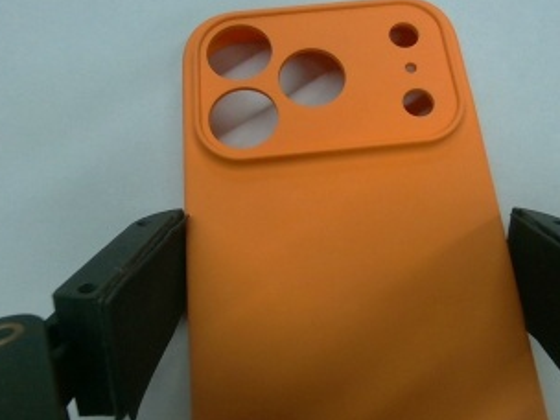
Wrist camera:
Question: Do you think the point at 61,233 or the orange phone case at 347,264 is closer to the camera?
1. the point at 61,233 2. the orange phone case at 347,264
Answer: 2

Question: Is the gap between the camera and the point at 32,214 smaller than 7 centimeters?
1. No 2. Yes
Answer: 1

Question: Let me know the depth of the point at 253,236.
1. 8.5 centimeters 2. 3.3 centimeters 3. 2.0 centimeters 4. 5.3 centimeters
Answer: 1

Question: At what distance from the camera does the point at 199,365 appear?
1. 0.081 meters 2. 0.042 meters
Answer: 1

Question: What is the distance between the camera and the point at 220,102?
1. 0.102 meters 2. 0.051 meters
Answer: 1

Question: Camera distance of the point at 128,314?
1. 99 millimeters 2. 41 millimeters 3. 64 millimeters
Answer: 3

